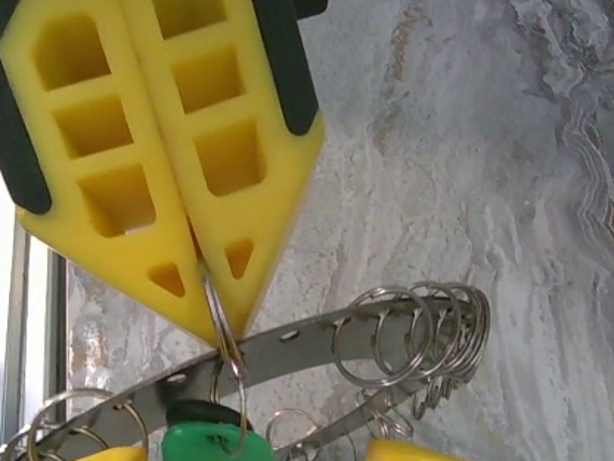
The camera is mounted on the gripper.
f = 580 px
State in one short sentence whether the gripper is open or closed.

The gripper is closed.

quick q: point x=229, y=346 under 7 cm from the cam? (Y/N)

N

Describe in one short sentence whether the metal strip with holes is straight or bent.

The metal strip is bent into a curve.

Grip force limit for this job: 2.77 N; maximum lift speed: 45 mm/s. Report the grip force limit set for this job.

2.77 N

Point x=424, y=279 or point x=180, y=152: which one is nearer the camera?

Point x=180, y=152

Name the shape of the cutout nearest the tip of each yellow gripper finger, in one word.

Triangle

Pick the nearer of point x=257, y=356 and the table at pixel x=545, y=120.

Point x=257, y=356

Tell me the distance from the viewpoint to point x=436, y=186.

29.3 cm

